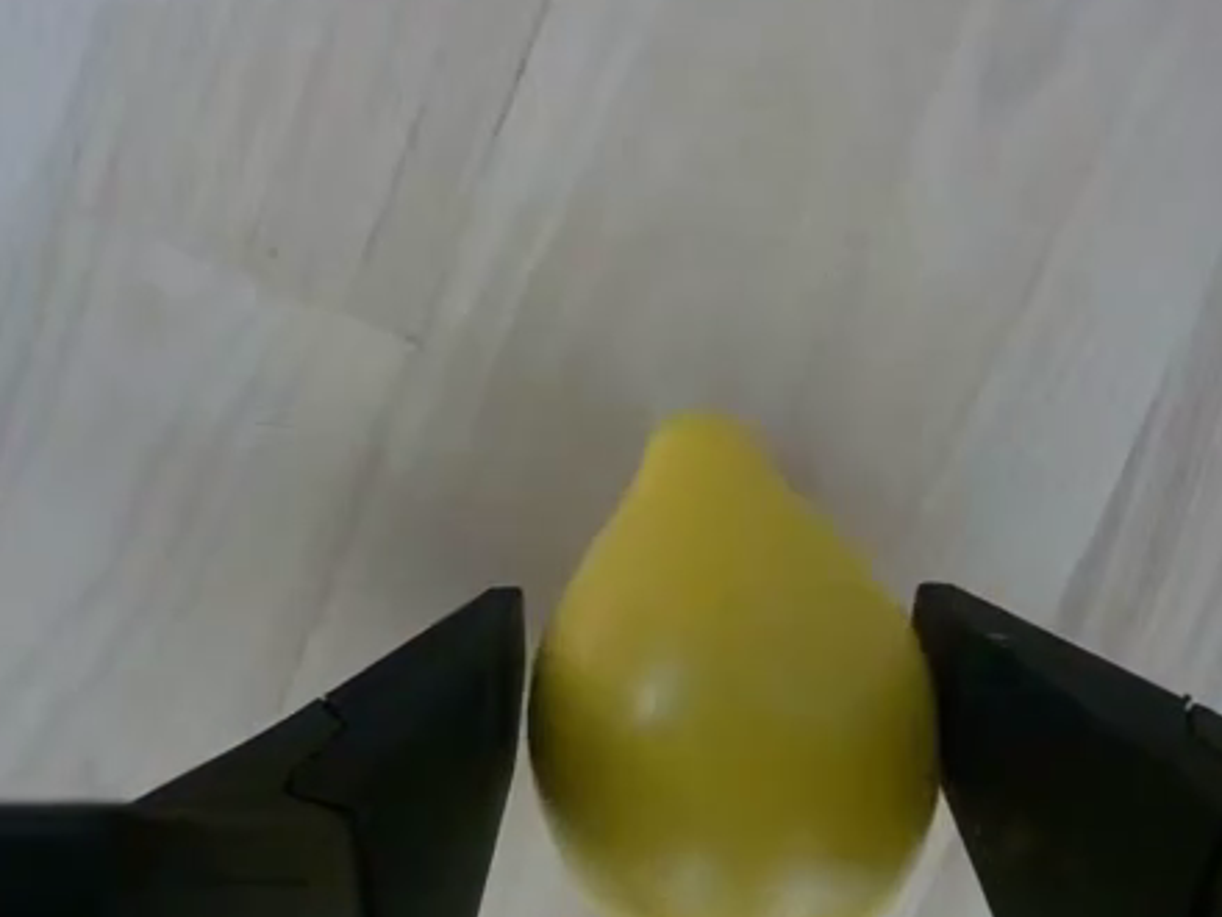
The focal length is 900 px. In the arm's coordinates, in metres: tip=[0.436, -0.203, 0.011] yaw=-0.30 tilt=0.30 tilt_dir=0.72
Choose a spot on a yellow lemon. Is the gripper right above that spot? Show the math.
Yellow lemon: pixel (731, 709)
Spot straight below the gripper: (696, 624)
Error right in the image ~ -0.004 m
Error up in the image ~ -0.001 m
Image right, in the arm's axes = (cos(yaw), sin(yaw)) = (cos(-0.30), sin(-0.30)) = (0.955, -0.296)
Image up, in the arm's axes = (-sin(yaw), cos(yaw)) = (0.296, 0.955)
Move = error right * image right + error up * image up = -0.004 * (0.955, -0.296) + (-0.001) * (0.296, 0.955) = (-0.004, 0.000) m
New position = tip + move = (0.436, -0.203) + (-0.004, 0.000) = (0.432, -0.203) m
Distance to move = sqrt((-0.004)**2 + 0.000**2) = 0.004 m
Lined up (within 0.02 m)? 0.004 < 0.02, so yes
